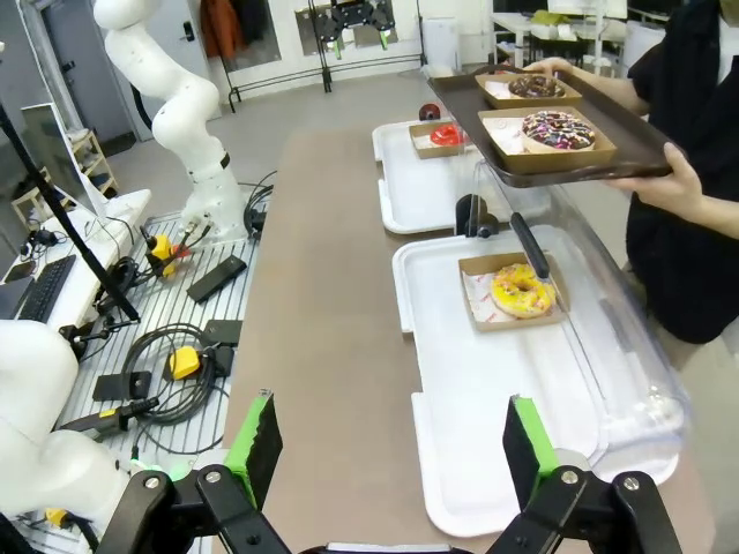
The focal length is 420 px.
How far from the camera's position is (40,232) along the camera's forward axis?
43.85 inches

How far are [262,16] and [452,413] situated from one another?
4.31m

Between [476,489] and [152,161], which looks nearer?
[476,489]

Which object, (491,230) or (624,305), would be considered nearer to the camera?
(624,305)

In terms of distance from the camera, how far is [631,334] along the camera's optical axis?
35.3cm

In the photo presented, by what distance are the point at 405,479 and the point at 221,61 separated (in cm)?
439.3

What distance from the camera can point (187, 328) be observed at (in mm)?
836

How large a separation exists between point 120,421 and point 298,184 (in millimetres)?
636

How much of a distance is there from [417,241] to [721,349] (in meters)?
1.40

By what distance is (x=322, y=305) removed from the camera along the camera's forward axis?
0.65 meters

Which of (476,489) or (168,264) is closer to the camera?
(476,489)

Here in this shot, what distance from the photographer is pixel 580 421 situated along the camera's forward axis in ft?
1.47

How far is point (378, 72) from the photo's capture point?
4.01m

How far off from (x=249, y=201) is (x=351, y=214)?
1.416ft

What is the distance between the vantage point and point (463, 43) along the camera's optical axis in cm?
379.9

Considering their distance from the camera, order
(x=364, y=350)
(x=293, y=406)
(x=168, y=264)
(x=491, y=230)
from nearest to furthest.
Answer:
(x=293, y=406), (x=364, y=350), (x=491, y=230), (x=168, y=264)

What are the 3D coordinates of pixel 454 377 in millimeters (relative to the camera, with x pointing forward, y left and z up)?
(522, -108, -116)

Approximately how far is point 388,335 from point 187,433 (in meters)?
0.42

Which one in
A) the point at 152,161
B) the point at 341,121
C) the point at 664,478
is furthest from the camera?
the point at 152,161

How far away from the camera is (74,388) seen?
769mm

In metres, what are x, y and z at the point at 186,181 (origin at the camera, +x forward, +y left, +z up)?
(2.967, 1.425, 0.821)

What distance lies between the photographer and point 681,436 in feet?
0.97

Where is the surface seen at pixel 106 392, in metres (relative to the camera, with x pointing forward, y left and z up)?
(0.744, 0.557, -0.223)
